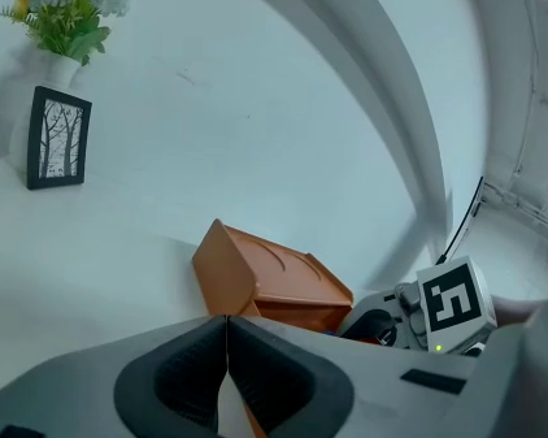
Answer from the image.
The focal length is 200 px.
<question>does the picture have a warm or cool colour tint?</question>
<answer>cool, slightly bluish-green</answer>
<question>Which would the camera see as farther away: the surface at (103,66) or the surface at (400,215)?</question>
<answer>The surface at (400,215) is deeper.</answer>
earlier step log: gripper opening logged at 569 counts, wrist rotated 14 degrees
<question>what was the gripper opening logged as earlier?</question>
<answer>569 counts</answer>
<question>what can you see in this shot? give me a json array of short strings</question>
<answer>["gripper fingers", "picture frame", "vase with flowers", "orange-brown container", "white cube with a black and white marker", "white wall", "white surface"]</answer>
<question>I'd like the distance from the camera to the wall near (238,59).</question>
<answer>Looks like 0.445 m.</answer>
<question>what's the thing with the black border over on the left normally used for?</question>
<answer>it's a picture frame, used for displaying a photo or artwork.</answer>
